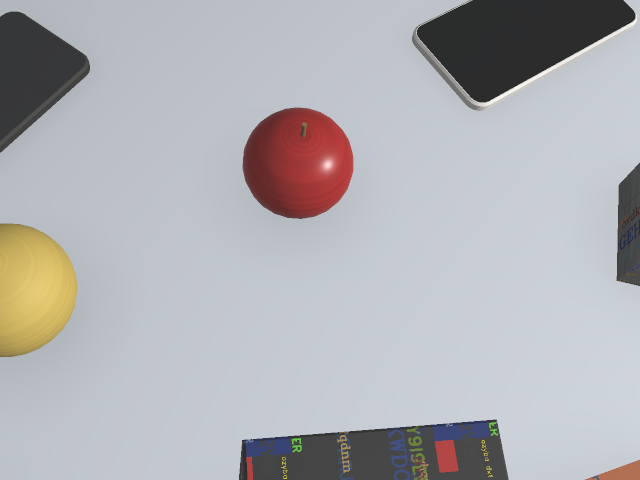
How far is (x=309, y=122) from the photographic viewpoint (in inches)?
16.15

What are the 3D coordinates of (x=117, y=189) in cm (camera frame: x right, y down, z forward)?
(-12.0, -3.0, 44.4)

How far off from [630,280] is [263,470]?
33.0cm

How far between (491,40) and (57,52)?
28.7 centimetres

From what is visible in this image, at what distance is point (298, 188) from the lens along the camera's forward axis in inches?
15.91

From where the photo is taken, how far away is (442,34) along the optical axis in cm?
51.3

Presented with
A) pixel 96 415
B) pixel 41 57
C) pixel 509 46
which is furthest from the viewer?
pixel 509 46

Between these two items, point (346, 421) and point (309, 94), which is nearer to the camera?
point (346, 421)

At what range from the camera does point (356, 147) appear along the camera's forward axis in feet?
1.559

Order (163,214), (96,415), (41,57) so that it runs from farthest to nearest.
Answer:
(41,57)
(163,214)
(96,415)

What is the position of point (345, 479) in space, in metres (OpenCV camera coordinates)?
(0.006, 0.061, 0.191)

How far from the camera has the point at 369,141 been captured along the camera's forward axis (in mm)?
478

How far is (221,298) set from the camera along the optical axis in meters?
0.422

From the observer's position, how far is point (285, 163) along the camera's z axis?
40.1 centimetres

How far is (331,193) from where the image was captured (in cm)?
41.3

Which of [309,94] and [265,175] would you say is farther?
[309,94]

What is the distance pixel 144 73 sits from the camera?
48.2cm

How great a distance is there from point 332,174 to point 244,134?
0.088 metres

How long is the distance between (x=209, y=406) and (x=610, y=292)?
0.805ft

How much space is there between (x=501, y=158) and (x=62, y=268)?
0.911 feet

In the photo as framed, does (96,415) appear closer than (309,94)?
Yes

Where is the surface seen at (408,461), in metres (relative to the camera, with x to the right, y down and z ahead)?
(0.023, 0.057, 0.194)

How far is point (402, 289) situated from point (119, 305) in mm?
160
